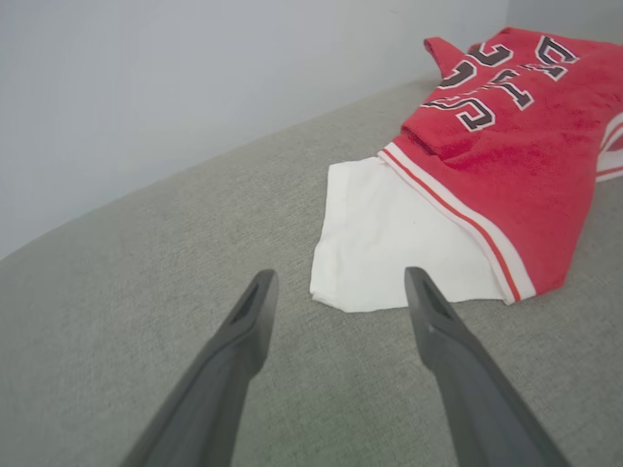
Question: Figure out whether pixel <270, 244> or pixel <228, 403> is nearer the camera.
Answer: pixel <228, 403>

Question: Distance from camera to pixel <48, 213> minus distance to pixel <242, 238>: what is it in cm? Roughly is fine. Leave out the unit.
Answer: 26

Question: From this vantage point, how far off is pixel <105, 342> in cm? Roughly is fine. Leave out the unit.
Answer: 24

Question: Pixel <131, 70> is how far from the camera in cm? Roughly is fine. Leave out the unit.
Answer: 44

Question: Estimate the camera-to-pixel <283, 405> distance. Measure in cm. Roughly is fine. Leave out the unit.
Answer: 18

